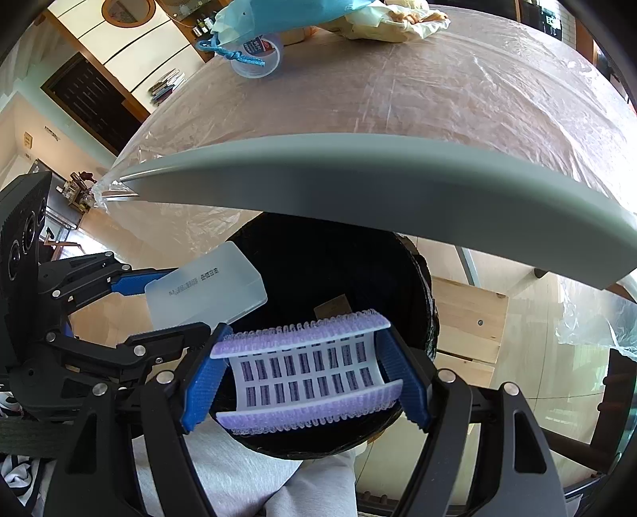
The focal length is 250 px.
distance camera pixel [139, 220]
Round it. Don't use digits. thirty-five centimetres
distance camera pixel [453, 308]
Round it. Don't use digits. thirty-six centimetres
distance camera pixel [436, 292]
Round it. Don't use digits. thirty-eight centimetres
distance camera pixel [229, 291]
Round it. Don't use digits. fifteen centimetres
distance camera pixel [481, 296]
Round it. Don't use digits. thirty-five centimetres
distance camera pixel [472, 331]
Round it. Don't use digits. thirty-four centimetres
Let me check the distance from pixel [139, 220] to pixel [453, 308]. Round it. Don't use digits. fifty-seven centimetres
